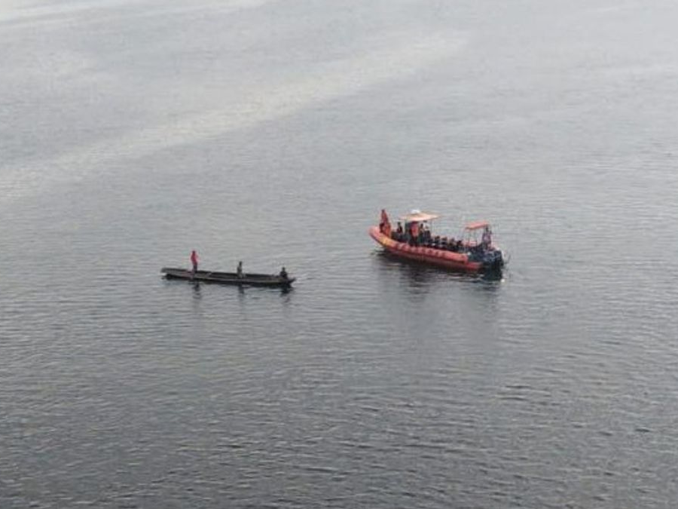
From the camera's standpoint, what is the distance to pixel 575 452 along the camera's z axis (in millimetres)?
76943

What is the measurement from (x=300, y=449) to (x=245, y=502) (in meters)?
6.73

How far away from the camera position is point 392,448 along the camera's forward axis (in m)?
78.7

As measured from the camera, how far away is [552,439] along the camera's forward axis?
78850 millimetres

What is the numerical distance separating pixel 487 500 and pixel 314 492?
371 inches

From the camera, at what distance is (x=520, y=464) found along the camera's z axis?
76.1 metres

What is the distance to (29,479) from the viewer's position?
7750 centimetres

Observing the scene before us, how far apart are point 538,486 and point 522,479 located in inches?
46.5

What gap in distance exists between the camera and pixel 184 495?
74850mm

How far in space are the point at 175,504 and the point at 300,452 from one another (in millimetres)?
8556

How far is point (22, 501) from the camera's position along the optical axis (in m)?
75.1

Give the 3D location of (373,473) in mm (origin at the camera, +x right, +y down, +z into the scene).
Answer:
(1900, 12148, 75852)

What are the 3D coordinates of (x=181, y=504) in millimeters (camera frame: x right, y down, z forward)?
(-8454, 13431, 74039)

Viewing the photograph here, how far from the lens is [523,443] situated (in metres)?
78.6

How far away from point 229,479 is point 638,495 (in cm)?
2237

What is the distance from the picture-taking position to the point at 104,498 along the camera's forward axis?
74983 millimetres

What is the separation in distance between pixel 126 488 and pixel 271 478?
7.98m

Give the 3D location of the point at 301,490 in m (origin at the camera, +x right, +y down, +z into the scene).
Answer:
(-2.03, 12.85, 74.72)
